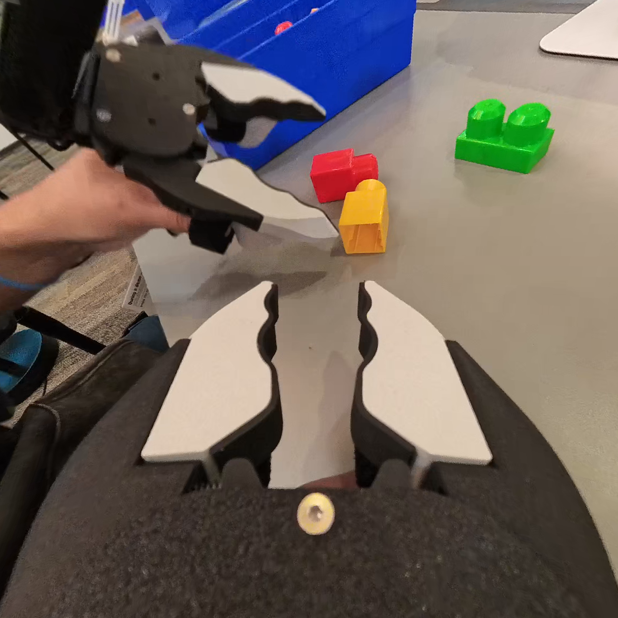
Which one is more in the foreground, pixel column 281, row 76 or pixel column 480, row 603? pixel column 480, row 603
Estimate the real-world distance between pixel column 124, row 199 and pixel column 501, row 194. 272 millimeters
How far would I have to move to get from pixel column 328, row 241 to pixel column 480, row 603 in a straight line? 240 millimeters
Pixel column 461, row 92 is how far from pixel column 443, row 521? 414 millimeters
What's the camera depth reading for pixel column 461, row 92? 321 millimeters
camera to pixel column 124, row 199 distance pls 195 millimeters
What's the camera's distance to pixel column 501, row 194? 228 millimeters
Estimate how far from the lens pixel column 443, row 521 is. 48 millimeters
